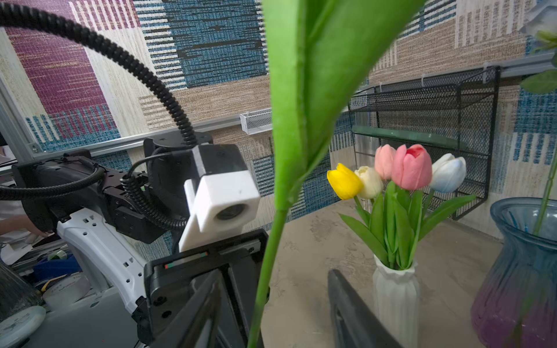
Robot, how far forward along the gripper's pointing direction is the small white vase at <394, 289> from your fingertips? Around 0.111 meters forward.
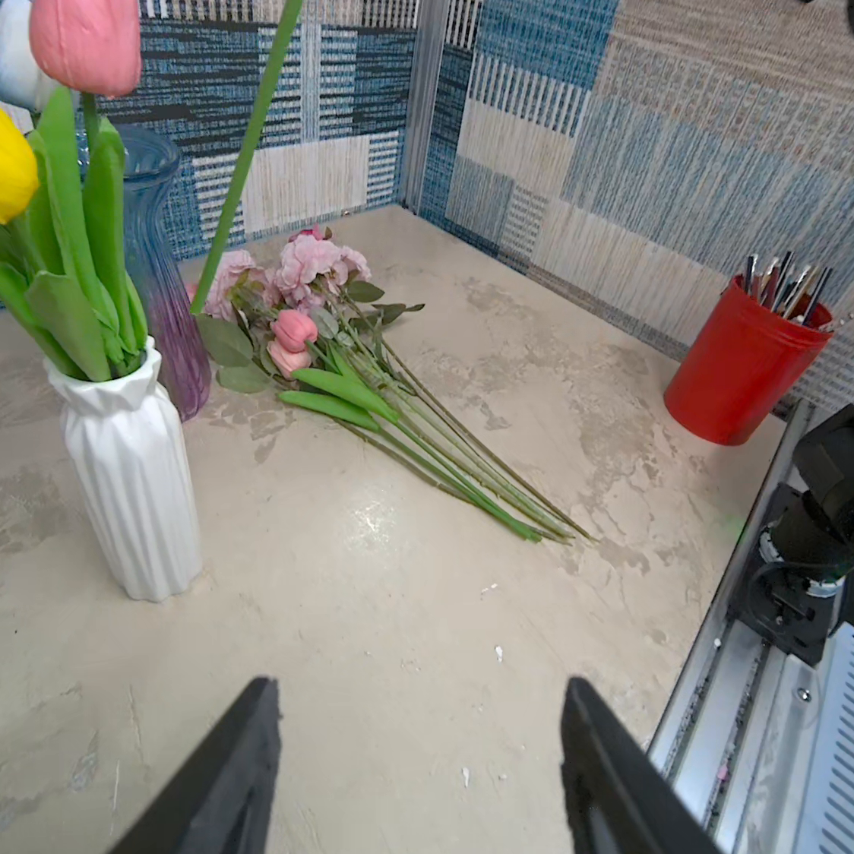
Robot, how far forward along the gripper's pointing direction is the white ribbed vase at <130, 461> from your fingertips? Around 0.173 meters forward.
